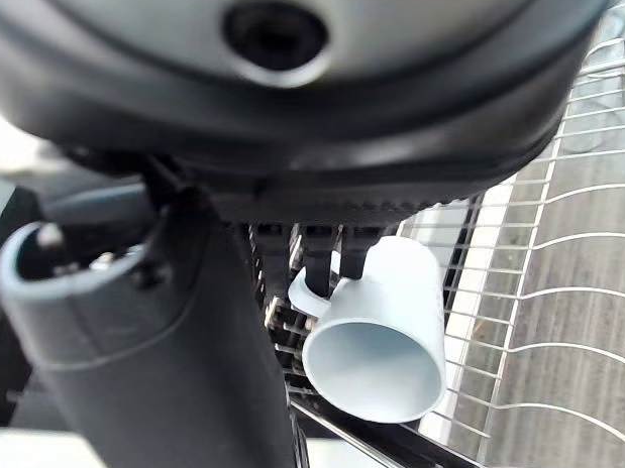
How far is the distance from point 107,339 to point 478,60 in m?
0.070

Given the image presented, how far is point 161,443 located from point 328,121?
6.9 centimetres

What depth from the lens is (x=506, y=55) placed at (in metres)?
0.045

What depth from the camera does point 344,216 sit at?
79 mm

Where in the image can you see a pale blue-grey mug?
[381,331]

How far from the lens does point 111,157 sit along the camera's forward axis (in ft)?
0.170

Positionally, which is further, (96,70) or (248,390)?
(248,390)

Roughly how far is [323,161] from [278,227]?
0.046 m

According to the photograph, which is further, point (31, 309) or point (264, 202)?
point (264, 202)

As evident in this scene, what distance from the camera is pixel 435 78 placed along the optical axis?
0.046 meters

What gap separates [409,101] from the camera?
0.048m

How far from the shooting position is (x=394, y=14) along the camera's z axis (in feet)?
0.133

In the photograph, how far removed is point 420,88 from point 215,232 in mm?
45

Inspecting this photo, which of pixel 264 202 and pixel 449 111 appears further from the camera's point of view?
pixel 264 202

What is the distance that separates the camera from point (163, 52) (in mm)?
41

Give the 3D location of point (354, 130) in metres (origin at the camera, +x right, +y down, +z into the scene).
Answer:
(0.007, -0.017, 0.051)

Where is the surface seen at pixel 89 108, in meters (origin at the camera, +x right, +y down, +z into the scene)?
(-0.032, -0.018, 0.045)

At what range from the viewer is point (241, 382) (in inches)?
2.51
